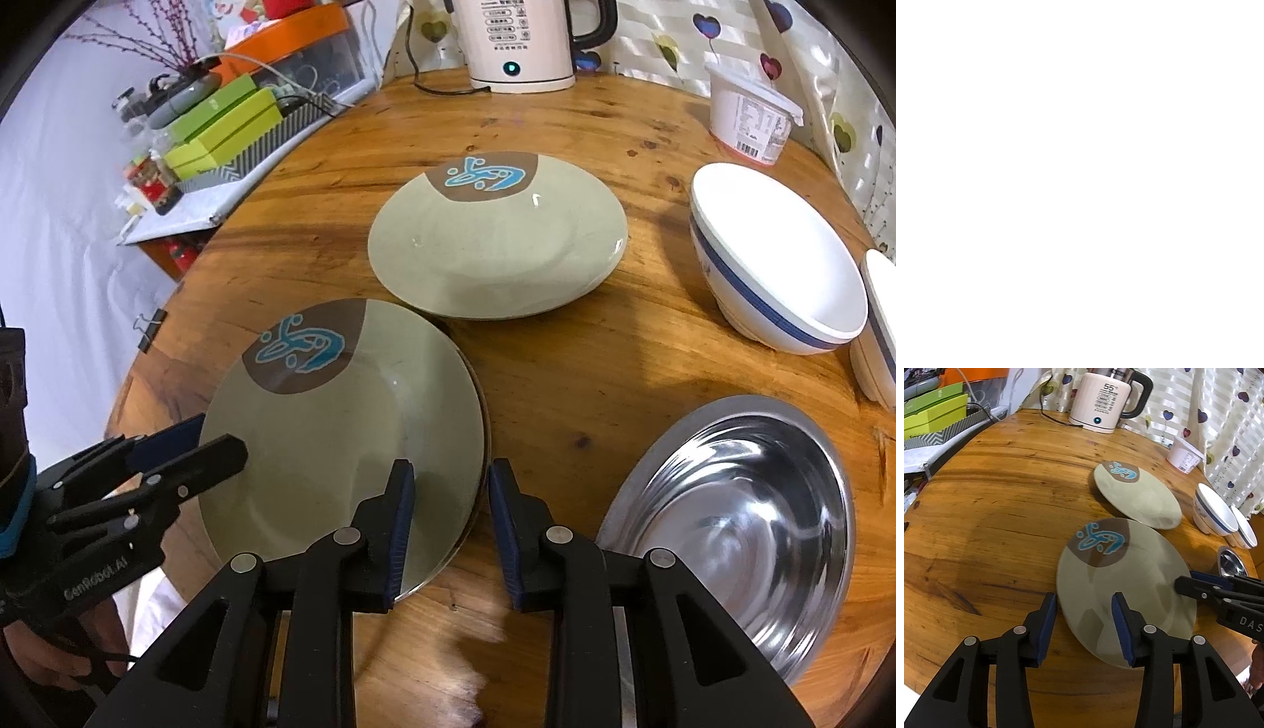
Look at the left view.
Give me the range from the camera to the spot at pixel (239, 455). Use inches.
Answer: The camera is 5.4 inches from the spot at pixel (239, 455).
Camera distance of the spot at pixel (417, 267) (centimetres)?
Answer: It's 18.1 centimetres away.
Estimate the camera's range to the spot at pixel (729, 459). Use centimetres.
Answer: It's roughly 9.7 centimetres from the lens.
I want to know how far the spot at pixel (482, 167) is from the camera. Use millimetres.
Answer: 206 millimetres.
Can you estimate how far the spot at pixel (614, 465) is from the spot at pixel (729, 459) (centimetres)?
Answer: About 5.0 centimetres, straight-line.
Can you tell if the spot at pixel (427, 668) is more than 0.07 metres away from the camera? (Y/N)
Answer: Y
